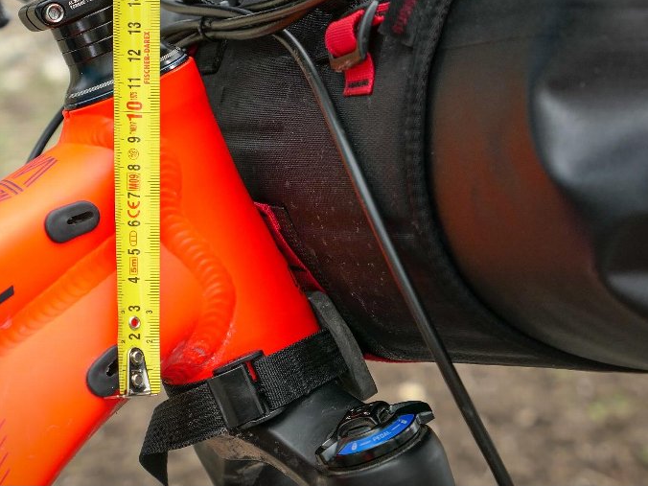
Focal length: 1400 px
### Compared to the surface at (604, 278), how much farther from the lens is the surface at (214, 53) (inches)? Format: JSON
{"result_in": 6.1}

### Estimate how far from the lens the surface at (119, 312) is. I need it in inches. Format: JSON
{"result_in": 21.9}

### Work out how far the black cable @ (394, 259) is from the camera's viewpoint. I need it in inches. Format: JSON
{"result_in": 20.9}

